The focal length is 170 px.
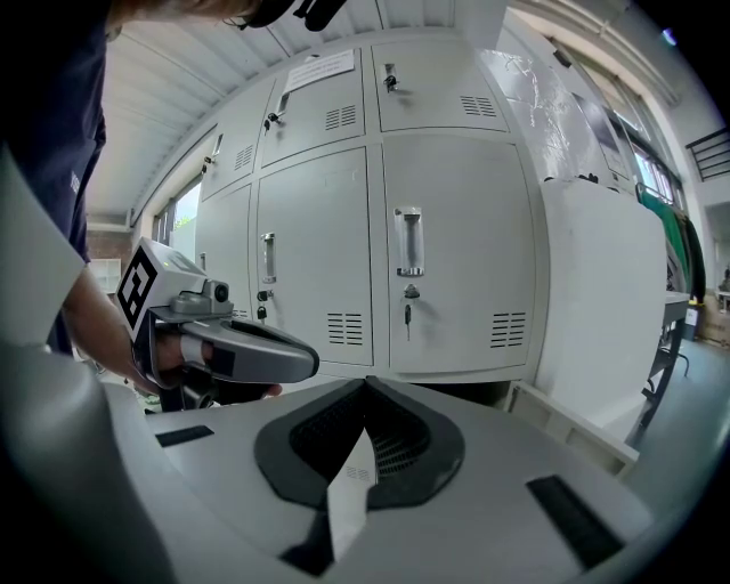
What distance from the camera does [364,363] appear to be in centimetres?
31.0

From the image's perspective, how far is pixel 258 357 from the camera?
101mm

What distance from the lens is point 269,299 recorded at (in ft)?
1.15

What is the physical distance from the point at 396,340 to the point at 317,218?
26.1 cm

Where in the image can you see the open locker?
(480, 392)

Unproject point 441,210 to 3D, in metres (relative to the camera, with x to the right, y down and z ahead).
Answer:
(0.120, -0.126, 0.245)

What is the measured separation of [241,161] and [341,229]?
0.39 metres

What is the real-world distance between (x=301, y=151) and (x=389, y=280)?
1.097 feet

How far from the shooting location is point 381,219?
27.6 cm

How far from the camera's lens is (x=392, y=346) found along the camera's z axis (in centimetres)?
27.8

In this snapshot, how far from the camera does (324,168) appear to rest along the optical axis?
0.954 feet

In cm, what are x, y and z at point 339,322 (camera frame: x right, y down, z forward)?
(-4.9, 5.9, 31.4)

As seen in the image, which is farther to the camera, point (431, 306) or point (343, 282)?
point (343, 282)

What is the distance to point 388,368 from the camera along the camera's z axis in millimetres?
299

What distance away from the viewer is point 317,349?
0.33m

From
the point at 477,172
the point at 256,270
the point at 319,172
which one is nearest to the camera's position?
the point at 477,172

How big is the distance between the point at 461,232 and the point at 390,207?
0.395 ft

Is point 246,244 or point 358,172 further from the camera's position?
point 246,244
